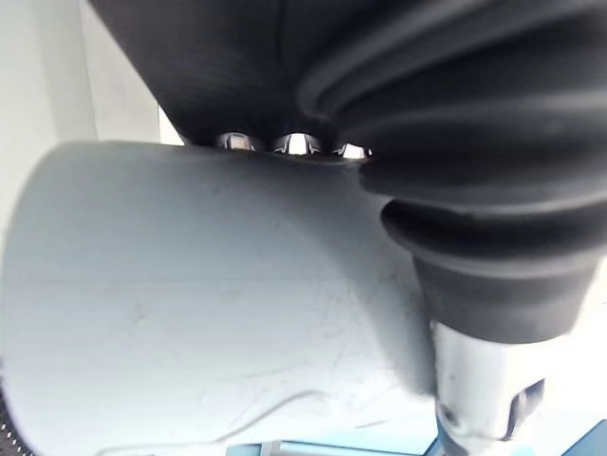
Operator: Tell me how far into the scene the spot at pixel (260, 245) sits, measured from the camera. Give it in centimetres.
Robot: 7.4 centimetres
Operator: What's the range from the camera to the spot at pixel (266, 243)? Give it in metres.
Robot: 0.074 metres
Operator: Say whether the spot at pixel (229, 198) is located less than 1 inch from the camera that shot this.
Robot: No
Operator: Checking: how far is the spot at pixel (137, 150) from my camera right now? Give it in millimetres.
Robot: 79 millimetres
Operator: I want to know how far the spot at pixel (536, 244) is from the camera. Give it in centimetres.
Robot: 5.1 centimetres
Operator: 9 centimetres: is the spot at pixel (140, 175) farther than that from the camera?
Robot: No
